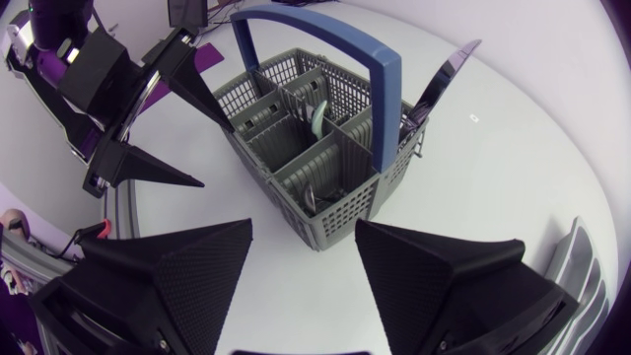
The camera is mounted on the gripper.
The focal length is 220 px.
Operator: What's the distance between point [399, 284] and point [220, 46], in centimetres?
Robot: 81.6 cm
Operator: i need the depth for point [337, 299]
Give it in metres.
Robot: 0.216 m
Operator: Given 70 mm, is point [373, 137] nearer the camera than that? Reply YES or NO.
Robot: NO
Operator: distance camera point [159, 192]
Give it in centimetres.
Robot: 34.1 cm
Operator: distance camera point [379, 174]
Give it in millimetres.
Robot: 161 mm
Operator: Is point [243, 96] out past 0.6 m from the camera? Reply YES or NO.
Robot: NO
